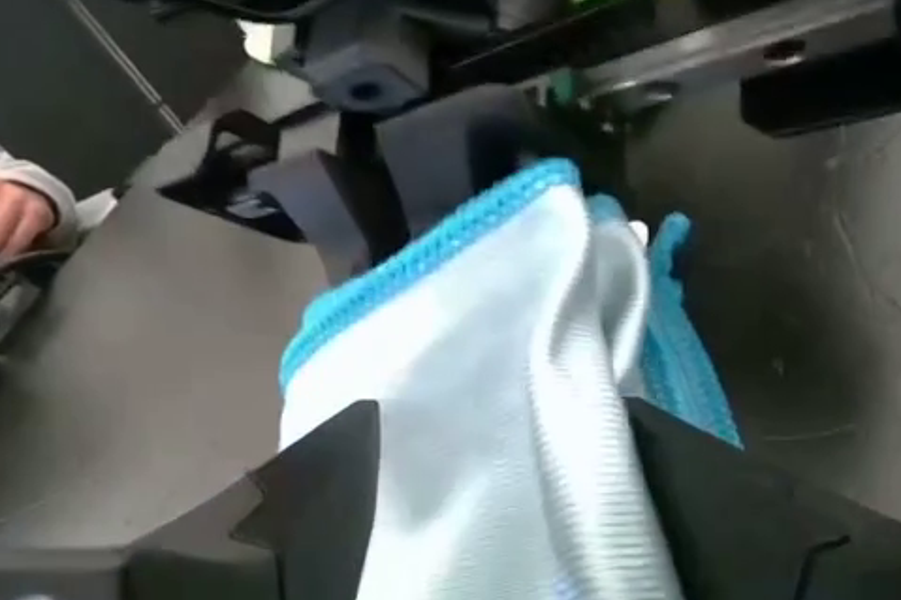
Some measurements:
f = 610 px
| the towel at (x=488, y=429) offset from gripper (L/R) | Left: 0.2 centimeters. |
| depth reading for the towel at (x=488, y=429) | 10.1 centimeters. |
